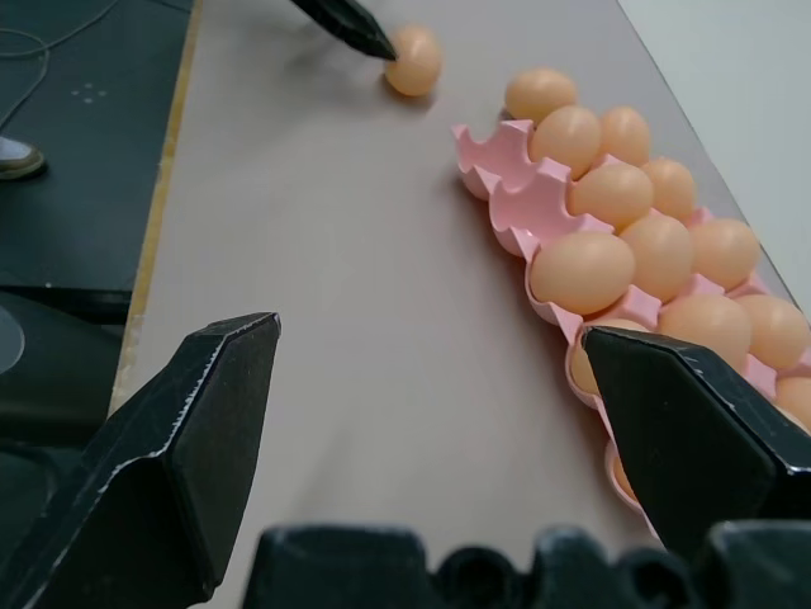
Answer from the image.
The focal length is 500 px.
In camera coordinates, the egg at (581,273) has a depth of 0.22 metres.
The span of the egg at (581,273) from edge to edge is 0.04 metres.
